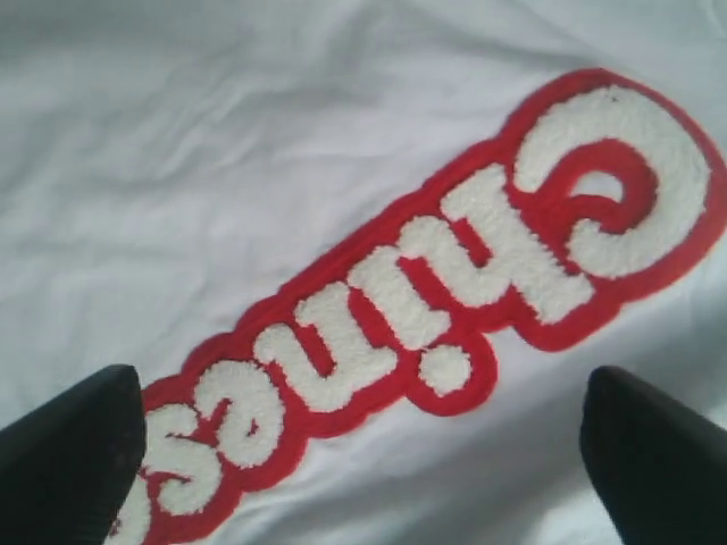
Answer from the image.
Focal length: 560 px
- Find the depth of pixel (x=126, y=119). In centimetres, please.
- It's roughly 25.8 centimetres from the lens.
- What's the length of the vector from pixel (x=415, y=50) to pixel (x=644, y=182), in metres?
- It's about 0.104 metres.
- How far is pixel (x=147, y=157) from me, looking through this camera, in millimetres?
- Close to 256 millimetres.
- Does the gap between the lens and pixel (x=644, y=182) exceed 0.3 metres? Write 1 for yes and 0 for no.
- 0
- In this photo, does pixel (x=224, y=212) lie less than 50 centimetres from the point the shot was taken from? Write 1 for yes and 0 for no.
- 1
